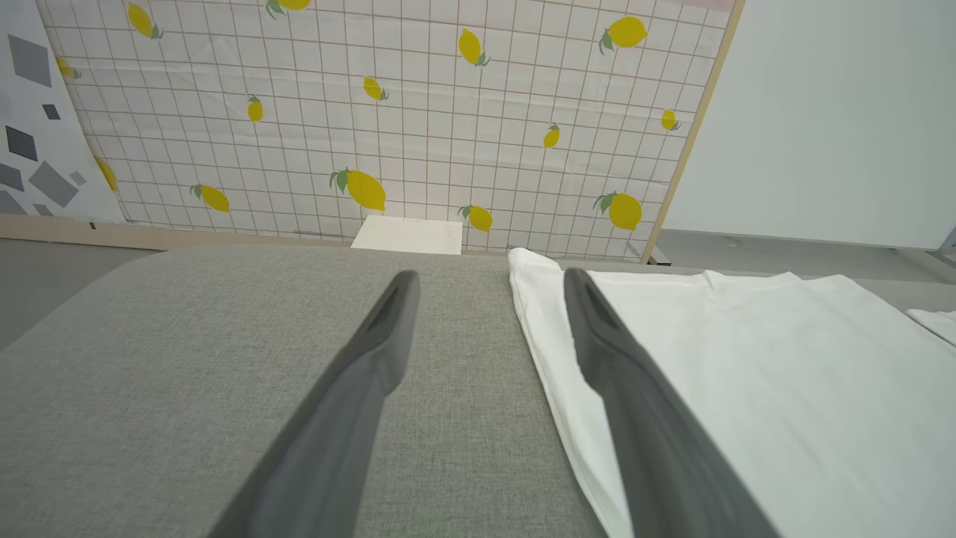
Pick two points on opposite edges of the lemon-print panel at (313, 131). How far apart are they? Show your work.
Physical size ≈ 128.4 cm
Edge pixels: (84, 131), (693, 131)
Size in pixels = 693 - 84 = 609 px
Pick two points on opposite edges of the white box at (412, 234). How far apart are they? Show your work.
Physical size ≈ 22.4 cm
Edge pixels: (359, 231), (462, 238)
Size in pixels = √((462 - 359)² + (238 - 231)²) = 103 px
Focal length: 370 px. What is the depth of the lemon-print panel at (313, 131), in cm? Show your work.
Depth = focal length × physical size / size in pixels = 370 × 128.4 / 609 = 78.0 cm
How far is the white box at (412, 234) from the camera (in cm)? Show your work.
Depth = focal length × physical size / size in pixels = 370 × 22.4 / 103 = 80.5 cm
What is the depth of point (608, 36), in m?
0.663
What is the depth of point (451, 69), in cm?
68.8
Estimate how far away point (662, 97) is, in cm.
72.0
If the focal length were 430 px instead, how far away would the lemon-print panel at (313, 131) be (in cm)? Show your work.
Depth = focal length × physical size / size in pixels = 430 × 128.4 / 609 = 90.7 cm
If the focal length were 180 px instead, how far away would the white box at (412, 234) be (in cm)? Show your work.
Depth = focal length × physical size / size in pixels = 180 × 22.4 / 103 = 39.1 cm
